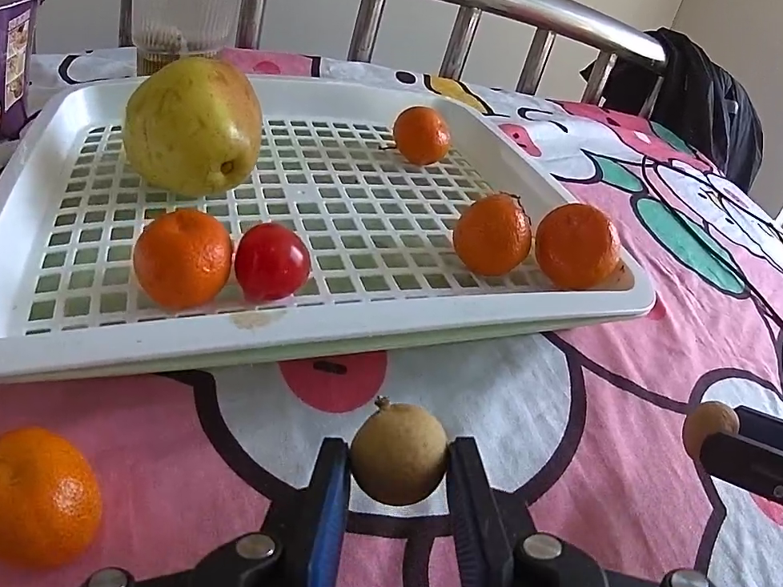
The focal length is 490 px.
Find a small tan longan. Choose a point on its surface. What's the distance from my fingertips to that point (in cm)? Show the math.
Where the fingertips would meet: pixel (394, 454), depth: about 13.1 cm
Small tan longan: pixel (399, 452), depth: about 11.0 cm
Ahead = object depth - fingertip depth = 11.0 - 13.1 = -2.1 cm
Right of the fingertips: about 0.1 cm
Down from the fingertips: about -0.6 cm
Straight-line distance = sqrt(ahead^2 + right^2 + down^2) = sqrt((-2.1)^2 + 0.1^2 + (-0.6)^2) = 2.2 cm
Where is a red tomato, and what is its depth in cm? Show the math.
Pixel: (272, 260)
Edge pixels: (234, 271), (309, 252)
Size in pixels = sqrt((309 - 234)^2 + (271 - 252)^2) = 77 px
Actual size: about 2.9 cm
Distance = focal length * actual size / size in pixels = 490 * 2.9 / 77 = 18.5 cm
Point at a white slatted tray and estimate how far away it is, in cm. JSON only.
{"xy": [29, 319], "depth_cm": 15.1}
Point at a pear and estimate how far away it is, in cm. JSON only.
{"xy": [194, 126], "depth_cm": 19.0}
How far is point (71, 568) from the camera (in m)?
0.107
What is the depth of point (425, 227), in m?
0.258
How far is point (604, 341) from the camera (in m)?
0.245
